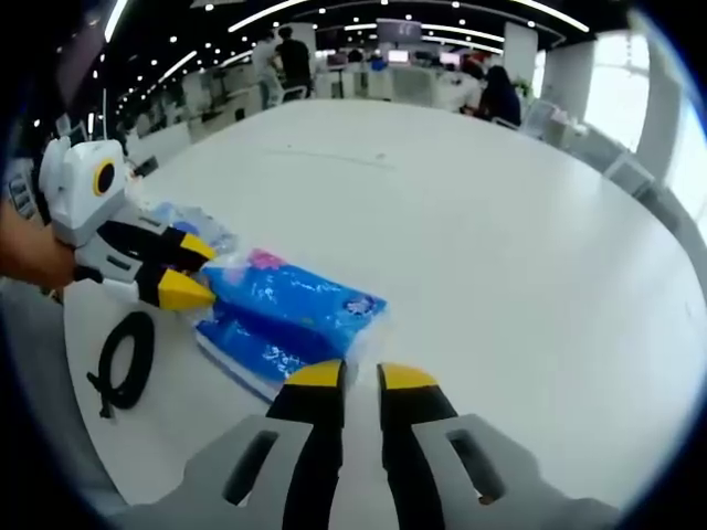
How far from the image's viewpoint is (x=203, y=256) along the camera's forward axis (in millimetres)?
166

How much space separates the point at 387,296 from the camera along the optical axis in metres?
0.190

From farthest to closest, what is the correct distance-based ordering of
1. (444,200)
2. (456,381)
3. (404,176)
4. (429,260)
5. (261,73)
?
(261,73) > (404,176) > (444,200) > (429,260) > (456,381)

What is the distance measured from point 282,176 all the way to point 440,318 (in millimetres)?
312

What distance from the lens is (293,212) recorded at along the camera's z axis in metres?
0.275

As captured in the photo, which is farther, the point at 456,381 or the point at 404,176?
the point at 404,176

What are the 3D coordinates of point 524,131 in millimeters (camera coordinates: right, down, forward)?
(1601, -1245, 1587)

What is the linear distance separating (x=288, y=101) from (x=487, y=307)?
321.3cm

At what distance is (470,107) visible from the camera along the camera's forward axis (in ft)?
5.700

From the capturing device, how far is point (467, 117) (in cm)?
67.0

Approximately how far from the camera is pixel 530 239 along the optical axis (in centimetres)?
23.3

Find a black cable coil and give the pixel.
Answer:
(122,358)

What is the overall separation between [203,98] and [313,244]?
18.490ft

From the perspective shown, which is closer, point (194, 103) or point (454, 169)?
point (454, 169)

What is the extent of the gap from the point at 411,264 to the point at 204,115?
5.682 m

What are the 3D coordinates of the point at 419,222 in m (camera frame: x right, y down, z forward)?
(0.068, -0.043, 0.253)

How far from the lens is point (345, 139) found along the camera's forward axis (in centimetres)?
45.0

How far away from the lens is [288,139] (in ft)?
1.577
